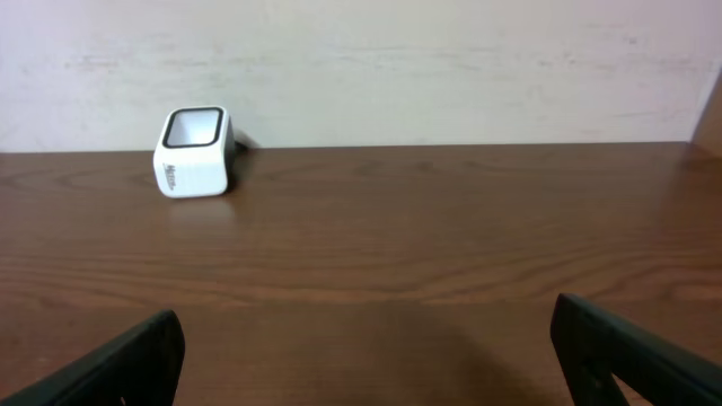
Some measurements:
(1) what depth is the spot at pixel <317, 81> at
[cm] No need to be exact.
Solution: Estimated at 57 centimeters.
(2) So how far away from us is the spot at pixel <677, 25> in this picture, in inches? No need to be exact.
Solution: 21 inches.
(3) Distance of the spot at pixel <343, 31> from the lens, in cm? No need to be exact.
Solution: Estimated at 53 centimeters.
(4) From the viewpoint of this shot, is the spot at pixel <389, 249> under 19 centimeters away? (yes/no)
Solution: No
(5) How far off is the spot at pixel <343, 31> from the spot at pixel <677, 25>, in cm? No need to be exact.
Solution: Approximately 49 centimeters.
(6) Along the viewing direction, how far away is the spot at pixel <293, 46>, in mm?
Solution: Around 543 millimeters.
